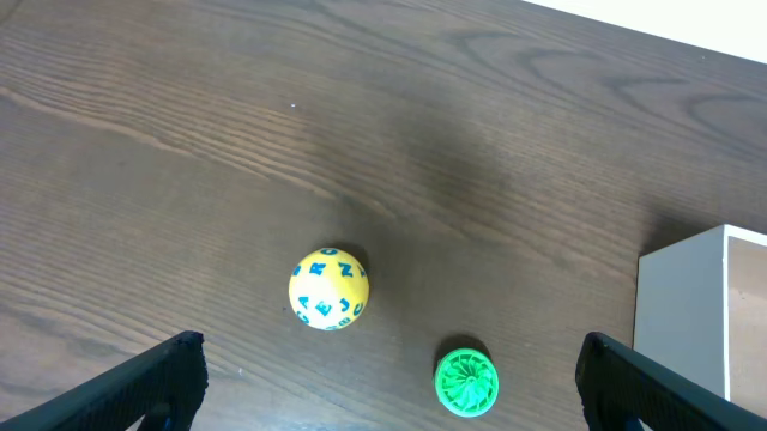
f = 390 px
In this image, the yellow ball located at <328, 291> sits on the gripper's left.
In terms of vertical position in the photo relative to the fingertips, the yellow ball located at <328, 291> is further up.
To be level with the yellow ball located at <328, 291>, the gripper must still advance 0.171 meters.
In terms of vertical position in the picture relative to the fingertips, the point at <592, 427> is further down.
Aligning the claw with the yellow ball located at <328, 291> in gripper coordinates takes 0.043 meters left and 0.110 meters down.
